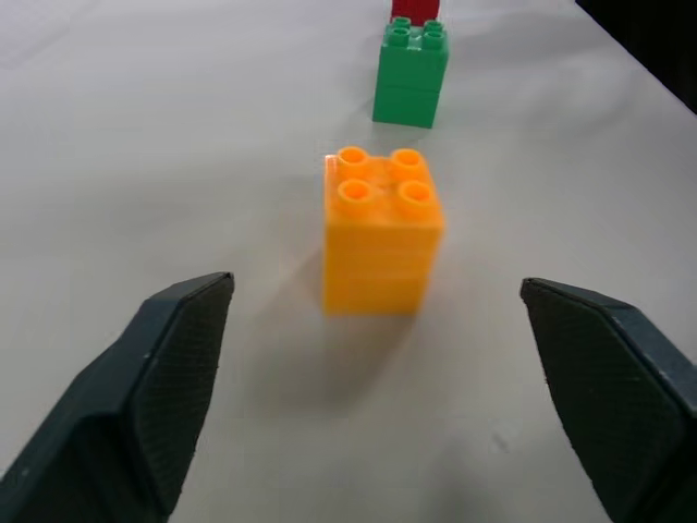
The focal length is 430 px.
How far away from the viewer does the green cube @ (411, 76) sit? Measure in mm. 210
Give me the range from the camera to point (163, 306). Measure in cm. 7.3
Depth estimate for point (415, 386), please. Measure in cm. 12.5
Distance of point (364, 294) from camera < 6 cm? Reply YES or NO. NO
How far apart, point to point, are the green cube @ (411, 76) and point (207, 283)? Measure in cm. 16.7
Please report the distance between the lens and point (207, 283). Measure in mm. 87
